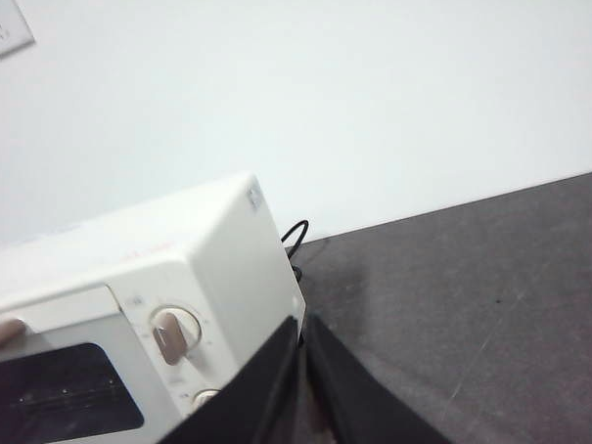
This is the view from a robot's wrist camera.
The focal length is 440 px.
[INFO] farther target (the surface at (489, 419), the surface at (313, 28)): The surface at (313, 28).
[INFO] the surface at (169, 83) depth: 70.7 cm.
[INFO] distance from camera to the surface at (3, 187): 83.8 cm.
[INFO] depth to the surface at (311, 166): 72.9 cm.
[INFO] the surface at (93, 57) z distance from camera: 70.8 cm.
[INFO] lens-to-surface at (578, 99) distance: 62.6 cm.
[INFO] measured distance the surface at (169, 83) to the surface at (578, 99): 60.9 cm.
